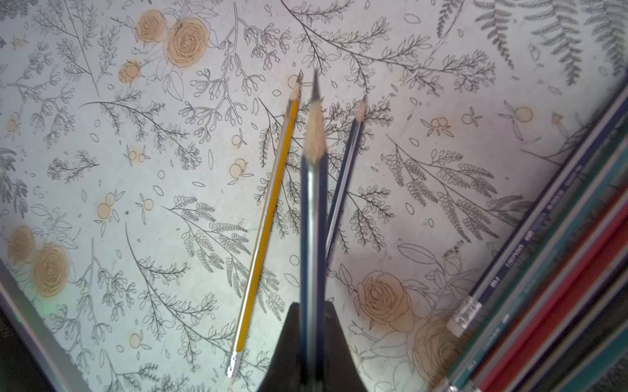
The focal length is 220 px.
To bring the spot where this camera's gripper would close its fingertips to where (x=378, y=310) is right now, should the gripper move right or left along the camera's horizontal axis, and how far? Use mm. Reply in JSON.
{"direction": "right", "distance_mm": 39}

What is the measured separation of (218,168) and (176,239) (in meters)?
0.06

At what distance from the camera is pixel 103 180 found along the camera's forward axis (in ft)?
0.58

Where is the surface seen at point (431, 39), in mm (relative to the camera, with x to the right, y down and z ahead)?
(75, -88, 136)

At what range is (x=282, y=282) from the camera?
139 mm

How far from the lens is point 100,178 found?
17.7 centimetres

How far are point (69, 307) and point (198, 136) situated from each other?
161 millimetres

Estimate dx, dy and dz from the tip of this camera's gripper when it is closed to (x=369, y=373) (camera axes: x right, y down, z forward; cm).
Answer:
(3.3, 4.4, 2.9)

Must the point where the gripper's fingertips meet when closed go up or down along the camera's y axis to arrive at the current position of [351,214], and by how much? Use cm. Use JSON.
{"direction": "up", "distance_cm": 3.8}

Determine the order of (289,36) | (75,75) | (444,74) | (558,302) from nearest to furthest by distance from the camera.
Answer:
(558,302) → (444,74) → (289,36) → (75,75)

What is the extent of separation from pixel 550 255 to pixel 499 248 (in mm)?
19

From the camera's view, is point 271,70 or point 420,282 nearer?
point 420,282

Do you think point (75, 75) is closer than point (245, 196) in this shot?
No

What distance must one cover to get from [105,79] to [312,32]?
0.18m

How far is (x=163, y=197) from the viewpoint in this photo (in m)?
0.16

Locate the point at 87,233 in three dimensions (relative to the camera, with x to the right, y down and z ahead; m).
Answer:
(-0.177, 0.030, 0.174)

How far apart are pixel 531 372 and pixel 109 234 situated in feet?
0.90

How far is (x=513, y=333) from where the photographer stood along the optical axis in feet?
0.35

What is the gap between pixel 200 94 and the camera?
6.54 inches

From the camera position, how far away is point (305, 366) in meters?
0.07

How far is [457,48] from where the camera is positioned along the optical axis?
13.2cm

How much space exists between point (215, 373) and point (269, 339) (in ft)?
0.14

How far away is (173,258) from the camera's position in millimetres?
157

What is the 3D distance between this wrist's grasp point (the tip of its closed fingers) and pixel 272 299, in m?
0.05

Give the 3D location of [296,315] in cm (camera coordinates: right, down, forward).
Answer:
(-0.5, 4.3, 8.4)

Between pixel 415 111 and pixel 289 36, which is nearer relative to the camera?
pixel 415 111

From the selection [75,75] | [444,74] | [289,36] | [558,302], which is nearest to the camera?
[558,302]
